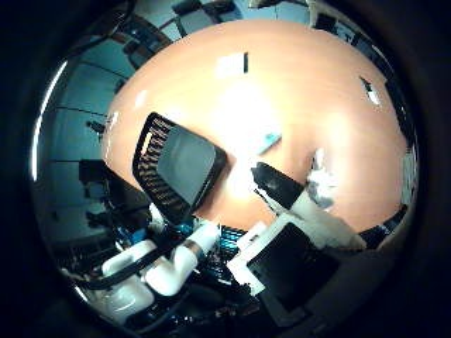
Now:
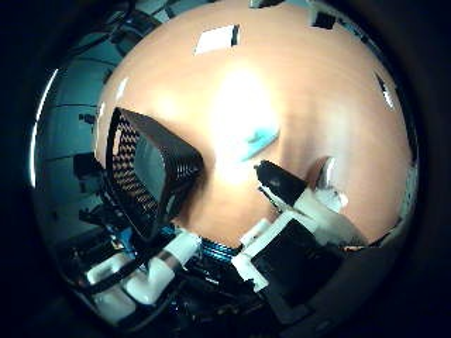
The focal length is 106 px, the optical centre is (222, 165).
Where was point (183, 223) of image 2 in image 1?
[206, 215]
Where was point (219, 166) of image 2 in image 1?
[241, 162]
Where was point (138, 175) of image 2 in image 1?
[162, 175]
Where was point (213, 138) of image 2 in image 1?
[236, 142]
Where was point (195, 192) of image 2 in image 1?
[220, 184]
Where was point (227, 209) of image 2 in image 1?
[247, 195]
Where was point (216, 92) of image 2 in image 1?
[237, 109]
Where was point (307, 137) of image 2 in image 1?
[302, 138]
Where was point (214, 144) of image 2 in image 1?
[237, 145]
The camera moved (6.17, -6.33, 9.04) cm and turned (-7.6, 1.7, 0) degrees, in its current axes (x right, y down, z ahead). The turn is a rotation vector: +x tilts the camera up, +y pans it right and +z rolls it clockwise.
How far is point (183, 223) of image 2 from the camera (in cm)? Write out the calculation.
In image 1: (206, 215)
Lens distortion: too large to triangulate
Depth ≈ 34.6 cm
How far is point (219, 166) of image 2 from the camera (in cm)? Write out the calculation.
In image 1: (241, 162)
Lens distortion: small
Corrected for the turn = (241, 162) rotated by (7.6, -1.7, 0) degrees = (238, 148)
Parallax in x = 238 - 219 = 19 px
Pixels from centre = 238 - 222 = 16 px
Depth = (focal length * move right - pixels from centre * move ahead) / parallax = (106 * 6.17 - 16 * 9.04) / 19 = (654.02 - 144.64) / 19 = 509.38 / 19 = 26.8 cm
